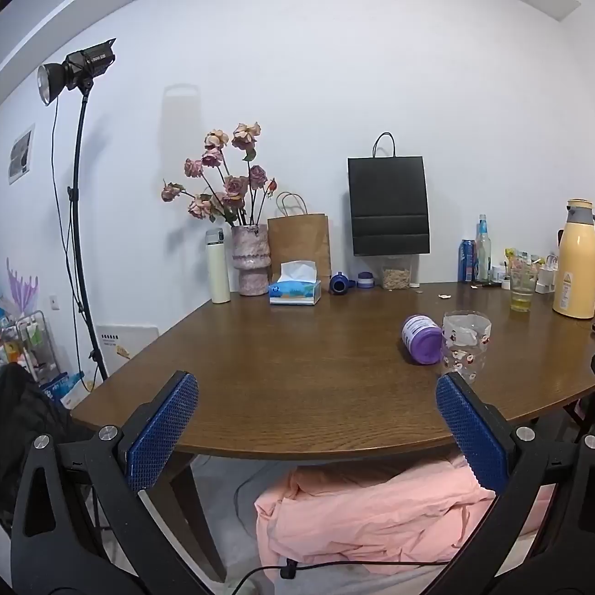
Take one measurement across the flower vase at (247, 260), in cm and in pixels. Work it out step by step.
Actual span ~ 12.5 cm
Opposite edges: (233, 261), (270, 259)
Apparent span = sqrt((270 - 233)**2 + (261 - 259)**2) = 37 px
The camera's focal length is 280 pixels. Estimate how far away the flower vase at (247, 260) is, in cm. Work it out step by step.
Depth = focal length * actual span / apparent span = 280 * 12.5 / 37 = 94.6 cm
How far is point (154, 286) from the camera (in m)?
1.07
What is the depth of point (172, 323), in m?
1.11
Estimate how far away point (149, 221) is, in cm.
100.4
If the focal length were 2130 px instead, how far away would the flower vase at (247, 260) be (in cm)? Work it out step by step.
Depth = focal length * actual span / apparent span = 2130 * 12.5 / 37 = 719.6 cm
